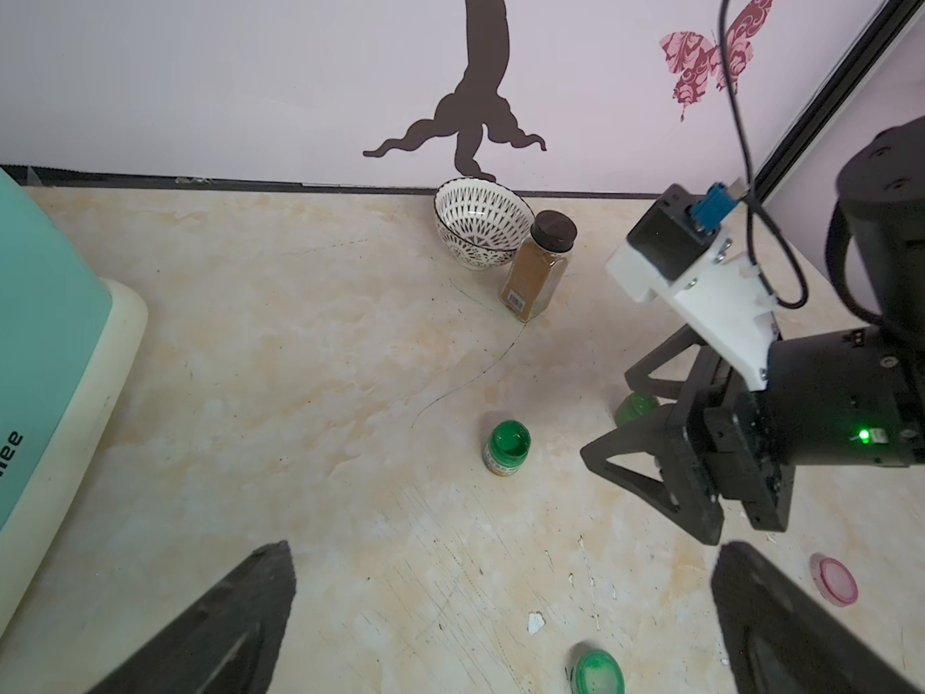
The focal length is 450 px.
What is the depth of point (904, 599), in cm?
39.6
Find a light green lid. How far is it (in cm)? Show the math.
Pixel: (598, 682)
Edge pixels: (572, 692), (622, 675)
Apparent size = √((622 − 572)² + (692 − 675)²) = 53 px
True size ≈ 3.5 cm
Distance from the camera = focal length × true size ÷ apparent size = 450 × 3.5 ÷ 53 = 29.7 cm
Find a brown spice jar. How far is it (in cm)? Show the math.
Pixel: (535, 267)
Edge pixels: (515, 315), (564, 214)
Apparent size = √((564 − 515)² + (315 − 214)²) = 112 px
True size ≈ 10.8 cm
Distance from the camera = focal length × true size ÷ apparent size = 450 × 10.8 ÷ 112 = 43.4 cm
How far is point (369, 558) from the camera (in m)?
0.302
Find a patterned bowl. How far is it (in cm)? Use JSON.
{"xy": [480, 223], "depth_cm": 52.4}
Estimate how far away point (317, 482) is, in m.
0.321
